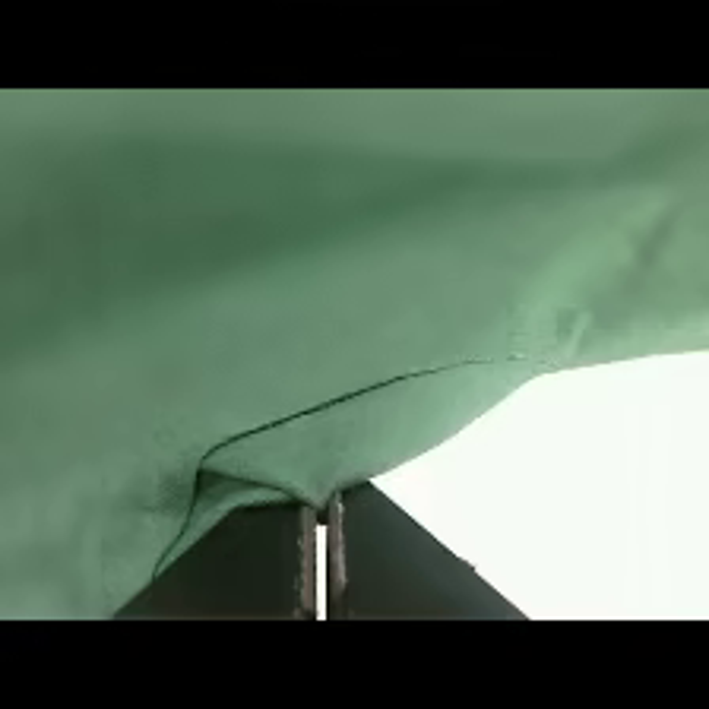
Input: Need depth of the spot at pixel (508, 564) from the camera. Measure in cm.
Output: 40.7
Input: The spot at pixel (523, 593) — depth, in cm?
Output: 41.9
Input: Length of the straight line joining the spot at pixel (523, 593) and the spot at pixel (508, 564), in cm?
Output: 2.5
